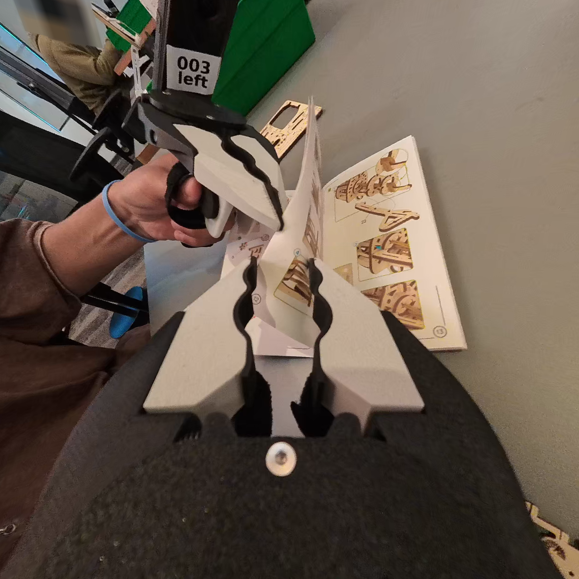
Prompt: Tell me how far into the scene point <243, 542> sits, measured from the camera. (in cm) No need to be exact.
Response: Somewhere near 4 cm.

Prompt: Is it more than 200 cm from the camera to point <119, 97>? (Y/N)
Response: N

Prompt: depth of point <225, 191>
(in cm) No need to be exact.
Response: I'd estimate 14 cm.

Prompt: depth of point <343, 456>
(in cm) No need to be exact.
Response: Depth: 5 cm.

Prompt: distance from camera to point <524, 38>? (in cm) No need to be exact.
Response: Approximately 19 cm.

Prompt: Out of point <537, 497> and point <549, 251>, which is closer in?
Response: Point <537, 497>.

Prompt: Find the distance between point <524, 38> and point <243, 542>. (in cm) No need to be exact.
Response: Straight line: 34 cm.

